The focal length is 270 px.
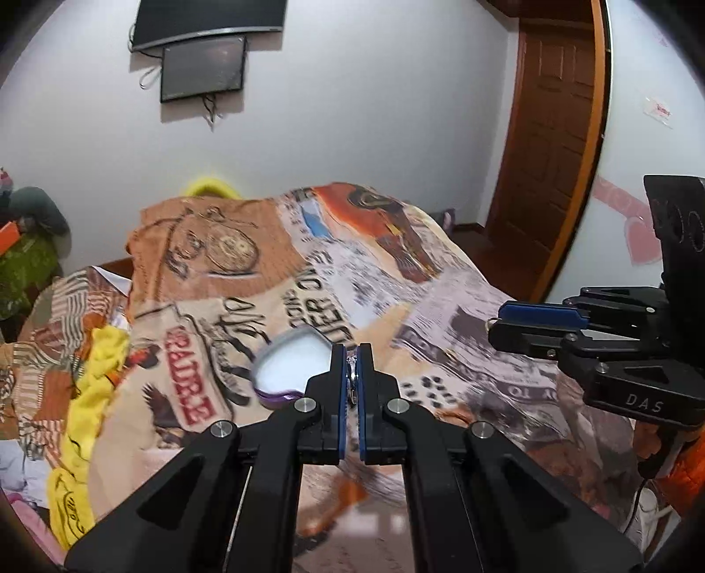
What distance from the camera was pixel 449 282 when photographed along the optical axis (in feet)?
1.45

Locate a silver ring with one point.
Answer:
[351, 375]

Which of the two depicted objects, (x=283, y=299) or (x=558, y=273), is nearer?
(x=283, y=299)

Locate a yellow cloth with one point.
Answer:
(93, 397)

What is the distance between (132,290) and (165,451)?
46.5 centimetres

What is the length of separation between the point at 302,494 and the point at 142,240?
540 mm

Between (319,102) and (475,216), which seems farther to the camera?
(475,216)

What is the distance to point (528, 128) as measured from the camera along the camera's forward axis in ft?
4.69

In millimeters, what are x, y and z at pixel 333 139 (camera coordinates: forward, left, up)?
(1301, 108, 772)

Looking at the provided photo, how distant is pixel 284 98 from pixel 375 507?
1.45 m

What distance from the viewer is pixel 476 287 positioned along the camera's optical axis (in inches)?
16.98

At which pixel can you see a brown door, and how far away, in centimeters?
(555, 132), 123.2 centimeters

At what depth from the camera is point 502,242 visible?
1940 millimetres

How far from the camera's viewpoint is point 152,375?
0.23 meters

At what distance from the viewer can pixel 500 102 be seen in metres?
1.53

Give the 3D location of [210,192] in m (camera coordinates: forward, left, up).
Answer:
(1.161, 0.711, 0.453)

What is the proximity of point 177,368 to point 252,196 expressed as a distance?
48.41 inches

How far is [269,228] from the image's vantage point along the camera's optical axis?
25.96 inches

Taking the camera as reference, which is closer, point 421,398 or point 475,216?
point 421,398

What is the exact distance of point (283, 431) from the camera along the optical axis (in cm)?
6.8
